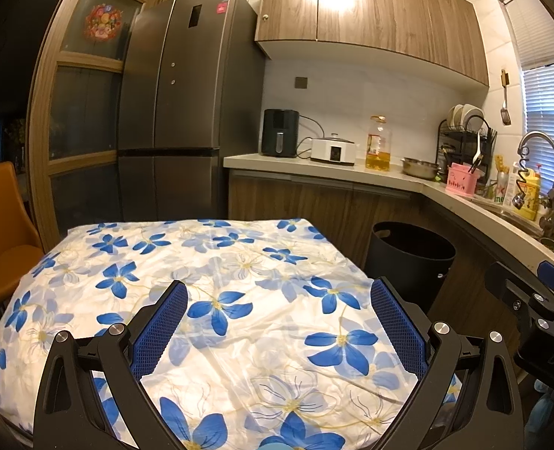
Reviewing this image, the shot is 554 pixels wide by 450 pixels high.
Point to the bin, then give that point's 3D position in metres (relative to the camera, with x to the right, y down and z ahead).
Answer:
[412,258], at (0.260, 0.065, 0.377)

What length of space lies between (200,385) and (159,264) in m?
0.27

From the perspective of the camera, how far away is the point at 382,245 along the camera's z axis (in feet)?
1.42

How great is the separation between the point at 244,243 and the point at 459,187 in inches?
38.21

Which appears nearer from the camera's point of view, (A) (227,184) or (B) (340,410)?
(B) (340,410)

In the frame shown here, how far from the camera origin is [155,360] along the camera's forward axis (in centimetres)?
6.7

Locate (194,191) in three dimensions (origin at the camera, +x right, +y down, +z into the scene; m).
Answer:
(-0.397, -0.161, 1.039)

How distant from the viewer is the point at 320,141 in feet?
3.94

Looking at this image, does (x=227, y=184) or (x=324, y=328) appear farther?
(x=227, y=184)

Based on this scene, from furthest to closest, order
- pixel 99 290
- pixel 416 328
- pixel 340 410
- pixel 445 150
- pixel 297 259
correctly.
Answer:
pixel 445 150 → pixel 297 259 → pixel 99 290 → pixel 340 410 → pixel 416 328

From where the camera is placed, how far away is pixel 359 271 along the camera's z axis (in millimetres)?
456

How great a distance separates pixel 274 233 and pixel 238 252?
17.0cm

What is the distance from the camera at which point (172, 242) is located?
50.1cm

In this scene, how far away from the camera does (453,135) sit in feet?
3.68

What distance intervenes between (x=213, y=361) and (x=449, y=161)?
1.72 metres

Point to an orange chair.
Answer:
[3,235]

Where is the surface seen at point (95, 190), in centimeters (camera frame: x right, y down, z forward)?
(-111.2, -20.4, 104.7)

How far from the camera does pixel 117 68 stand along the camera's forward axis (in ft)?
2.90

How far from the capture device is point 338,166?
1.09 metres
